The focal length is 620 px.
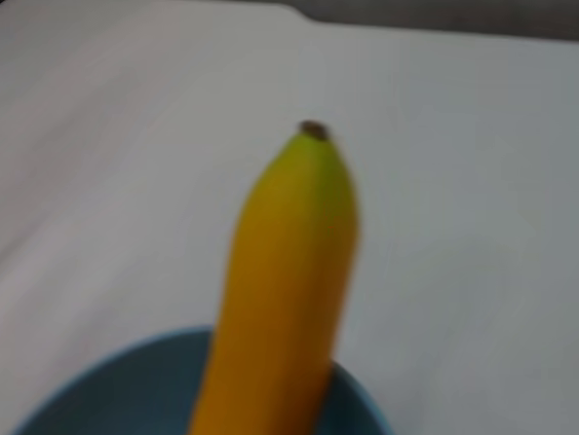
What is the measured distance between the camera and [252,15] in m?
0.571

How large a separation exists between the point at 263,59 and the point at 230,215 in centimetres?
18.6

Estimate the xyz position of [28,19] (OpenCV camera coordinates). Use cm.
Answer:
(-28.7, -21.8, 69.0)

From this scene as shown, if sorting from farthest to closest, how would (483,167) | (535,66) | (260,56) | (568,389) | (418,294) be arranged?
(260,56) → (535,66) → (483,167) → (418,294) → (568,389)

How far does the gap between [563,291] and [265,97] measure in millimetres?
260

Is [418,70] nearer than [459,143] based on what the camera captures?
No

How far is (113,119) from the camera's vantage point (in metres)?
0.489

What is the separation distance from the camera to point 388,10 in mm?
520

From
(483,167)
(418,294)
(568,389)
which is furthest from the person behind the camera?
(483,167)

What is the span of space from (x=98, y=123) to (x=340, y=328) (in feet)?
0.949

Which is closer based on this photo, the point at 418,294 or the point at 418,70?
the point at 418,294

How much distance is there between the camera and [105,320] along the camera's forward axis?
33.2 centimetres

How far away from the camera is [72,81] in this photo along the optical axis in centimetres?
55.4

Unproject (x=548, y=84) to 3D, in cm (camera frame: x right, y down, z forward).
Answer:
(16.4, -8.4, 40.0)

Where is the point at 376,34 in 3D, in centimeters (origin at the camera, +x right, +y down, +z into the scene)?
(6.9, -14.5, 49.7)

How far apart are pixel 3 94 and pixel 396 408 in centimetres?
47.0

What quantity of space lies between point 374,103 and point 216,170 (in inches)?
4.63

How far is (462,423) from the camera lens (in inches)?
9.79

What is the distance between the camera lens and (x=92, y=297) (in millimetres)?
347

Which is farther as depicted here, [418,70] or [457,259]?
[418,70]

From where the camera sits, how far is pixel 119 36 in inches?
23.77

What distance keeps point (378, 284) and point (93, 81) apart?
35.3cm

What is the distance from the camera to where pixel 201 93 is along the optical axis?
49.0 cm
